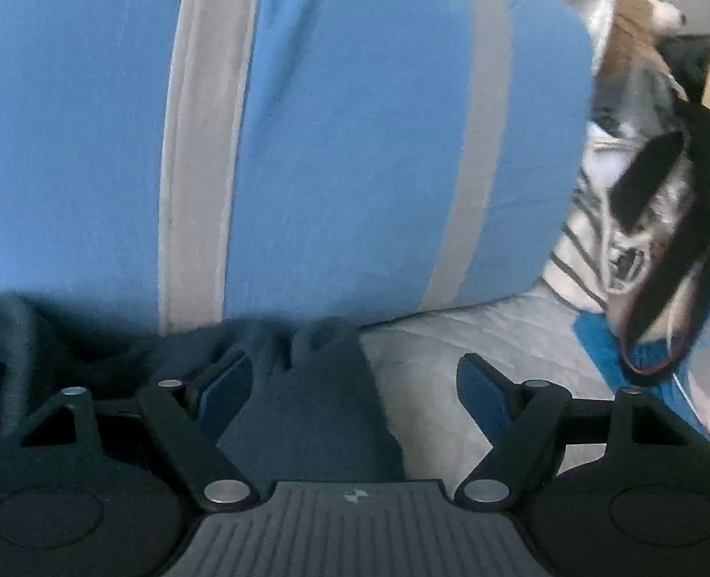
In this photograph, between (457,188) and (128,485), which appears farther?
(457,188)

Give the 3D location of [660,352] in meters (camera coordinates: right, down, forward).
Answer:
(0.334, 0.074, 0.392)

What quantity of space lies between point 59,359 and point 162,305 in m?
0.080

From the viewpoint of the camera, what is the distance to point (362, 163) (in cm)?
30.2

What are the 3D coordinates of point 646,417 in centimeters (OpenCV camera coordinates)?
(6.5, 3.0, 7.9)

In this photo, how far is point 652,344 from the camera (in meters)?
0.397

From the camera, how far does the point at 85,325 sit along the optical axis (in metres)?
0.242

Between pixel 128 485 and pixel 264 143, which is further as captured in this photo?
pixel 264 143

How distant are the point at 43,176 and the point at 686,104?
0.710 metres

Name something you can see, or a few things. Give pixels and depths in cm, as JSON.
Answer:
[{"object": "soft toy", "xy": [634, 4], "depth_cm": 53.5}, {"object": "black strap", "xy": [699, 222], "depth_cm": 40.0}]

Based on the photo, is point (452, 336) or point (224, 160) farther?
point (452, 336)

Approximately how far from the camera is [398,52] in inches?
10.98

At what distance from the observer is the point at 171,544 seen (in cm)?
4.8

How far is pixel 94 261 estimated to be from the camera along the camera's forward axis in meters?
0.229

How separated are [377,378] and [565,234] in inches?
11.15

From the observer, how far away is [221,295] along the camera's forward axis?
28.8 centimetres

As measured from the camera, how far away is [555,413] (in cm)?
8.6

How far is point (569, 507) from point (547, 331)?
1.397ft
